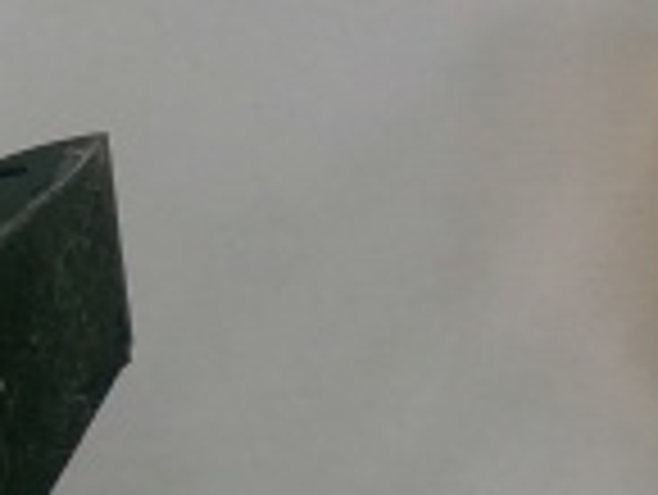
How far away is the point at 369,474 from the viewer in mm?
205

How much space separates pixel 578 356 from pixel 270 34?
0.107 metres

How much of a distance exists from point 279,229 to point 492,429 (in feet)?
0.212

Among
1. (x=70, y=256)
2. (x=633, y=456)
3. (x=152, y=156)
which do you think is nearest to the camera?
(x=70, y=256)

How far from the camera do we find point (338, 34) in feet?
0.791

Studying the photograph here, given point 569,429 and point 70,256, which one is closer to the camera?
point 70,256

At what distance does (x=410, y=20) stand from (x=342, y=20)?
0.017 metres

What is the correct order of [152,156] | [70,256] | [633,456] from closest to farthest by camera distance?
[70,256] < [633,456] < [152,156]

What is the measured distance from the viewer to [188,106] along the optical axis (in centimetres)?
23.7

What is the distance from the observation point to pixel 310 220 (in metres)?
0.225

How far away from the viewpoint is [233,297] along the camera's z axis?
0.722ft

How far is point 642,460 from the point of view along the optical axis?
7.98 inches

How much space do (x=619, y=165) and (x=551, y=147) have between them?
17 millimetres

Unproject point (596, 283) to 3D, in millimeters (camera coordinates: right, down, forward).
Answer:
(60, 8, 216)

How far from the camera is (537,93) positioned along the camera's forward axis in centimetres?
23.3

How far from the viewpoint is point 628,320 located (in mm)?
213

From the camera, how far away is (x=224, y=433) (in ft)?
0.689

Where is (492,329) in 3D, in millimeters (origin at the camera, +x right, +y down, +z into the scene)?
(36, 18, 214)

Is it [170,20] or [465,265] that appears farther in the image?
[170,20]

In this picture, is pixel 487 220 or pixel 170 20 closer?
pixel 487 220

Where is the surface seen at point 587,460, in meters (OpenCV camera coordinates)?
(0.055, 0.045, 0.203)

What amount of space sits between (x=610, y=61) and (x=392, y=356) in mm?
91

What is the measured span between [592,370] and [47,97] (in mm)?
140
